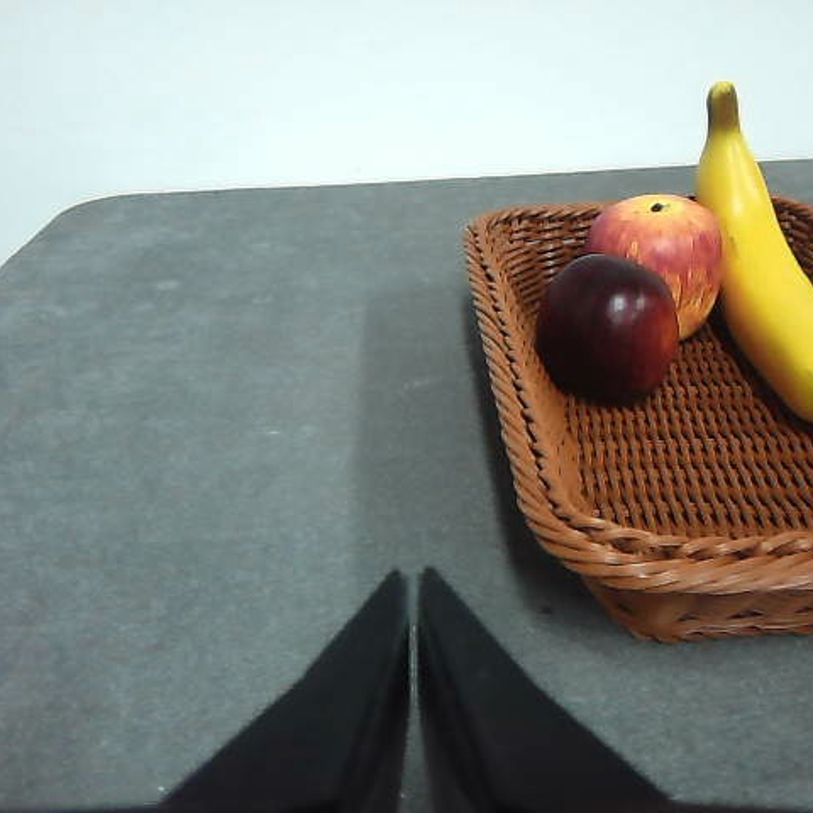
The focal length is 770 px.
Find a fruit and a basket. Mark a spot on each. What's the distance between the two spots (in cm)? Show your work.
Fruit: pixel (666, 232), depth ≈ 37.0 cm
Basket: pixel (712, 515), depth ≈ 29.4 cm
Difference across the image ≈ 12.6 cm
Depth difference = 37.0 − 29.4 = 7.6 cm
Total distance = √(difference across the image² + depth difference²) = √(12.6² + 7.6²) = 14.7 cm
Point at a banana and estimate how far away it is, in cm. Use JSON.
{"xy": [791, 334], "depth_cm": 33.7}
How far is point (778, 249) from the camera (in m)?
0.39
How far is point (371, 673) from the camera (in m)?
0.09
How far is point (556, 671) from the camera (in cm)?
24.9
